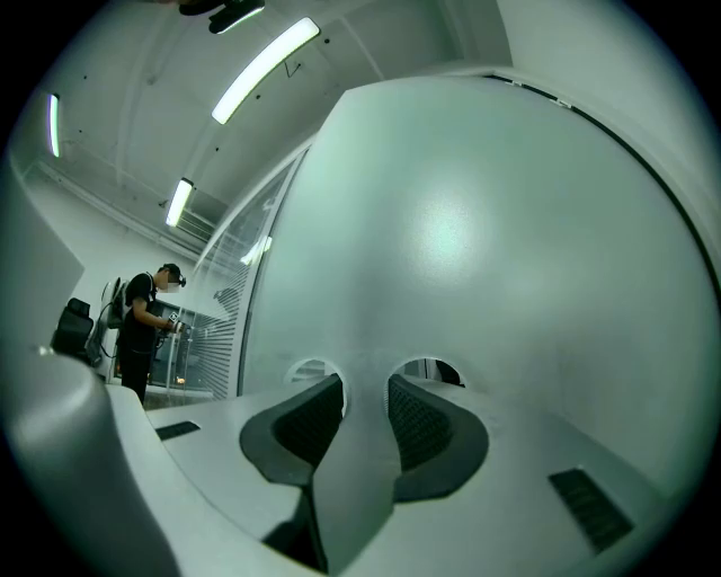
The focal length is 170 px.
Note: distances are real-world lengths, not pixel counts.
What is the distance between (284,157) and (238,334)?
1709 millimetres

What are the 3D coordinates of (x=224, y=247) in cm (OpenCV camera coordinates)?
(-120.1, -36.9, 120.9)

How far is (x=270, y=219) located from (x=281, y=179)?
51.1 centimetres

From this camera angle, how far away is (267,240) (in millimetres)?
637

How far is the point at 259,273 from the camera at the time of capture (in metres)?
0.573

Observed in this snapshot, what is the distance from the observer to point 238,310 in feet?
1.879

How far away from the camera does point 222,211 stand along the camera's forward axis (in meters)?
2.773

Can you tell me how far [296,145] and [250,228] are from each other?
3.474 feet

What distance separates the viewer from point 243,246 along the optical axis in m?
0.831

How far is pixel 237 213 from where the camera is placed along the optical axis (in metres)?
1.504

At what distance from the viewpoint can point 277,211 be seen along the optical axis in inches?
27.91

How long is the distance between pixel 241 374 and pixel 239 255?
68.7 cm

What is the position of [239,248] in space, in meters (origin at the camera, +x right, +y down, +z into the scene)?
(-0.749, -0.250, 0.879)

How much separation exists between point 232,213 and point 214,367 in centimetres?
205.6

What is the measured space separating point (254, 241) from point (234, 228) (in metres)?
0.830

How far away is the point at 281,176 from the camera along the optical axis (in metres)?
1.030

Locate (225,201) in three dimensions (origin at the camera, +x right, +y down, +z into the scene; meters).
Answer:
(-2.705, -1.747, 2.576)

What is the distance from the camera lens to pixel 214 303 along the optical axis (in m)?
0.839
